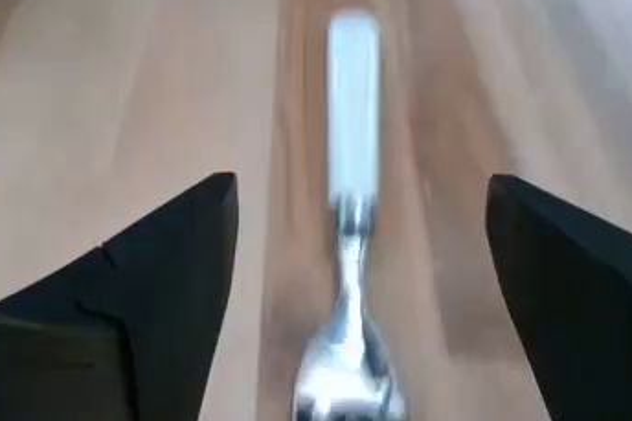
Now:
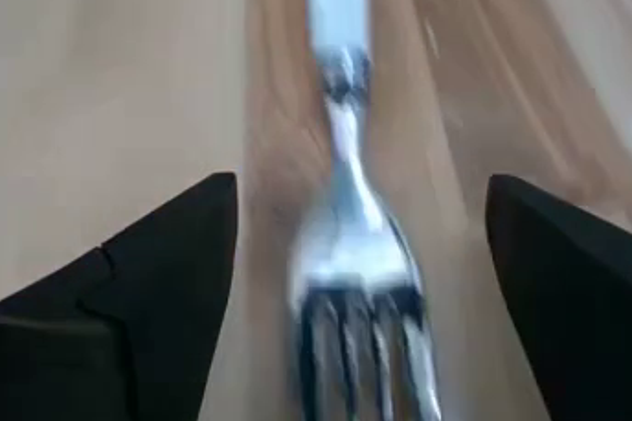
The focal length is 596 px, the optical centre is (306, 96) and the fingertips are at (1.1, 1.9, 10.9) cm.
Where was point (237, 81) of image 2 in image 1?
[262, 212]
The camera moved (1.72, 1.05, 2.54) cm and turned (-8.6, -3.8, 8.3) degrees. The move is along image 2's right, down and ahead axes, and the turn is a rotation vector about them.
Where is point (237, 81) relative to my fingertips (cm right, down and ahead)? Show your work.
Match in image 1: (262, 212)
Lens distortion: small
Without the rotation = (262, 212) rotated by (8.6, 3.8, -8.3) degrees = (312, 123)
Parallax in x = 312 - 237 = 75 px
Pixels from centre = 312 - 306 = 6 px
Depth = (focal length * move right - pixels from centre * move ahead) / parallax = (596 * 1.72 - 6 * 2.54) / 75 = (1025.12 - 15.24) / 75 = 1009.88 / 75 = 13.5 cm
Right of the camera = (x - centre x) * depth / focal length = (237 - 306) * 13.5 / 596 = -1.6 cm
Down from the camera = (y - centre y) * depth / focal length = (81 - 96) * 13.5 / 596 = -0.3 cm
From the fingertips = (right, down, depth) - fingertips = (-1.6, -0.3, 13.5) - (1.1, 1.9, 10.9) = (-2.7, -2.2, 2.6) cm
Is that point where the fingertips would close? no
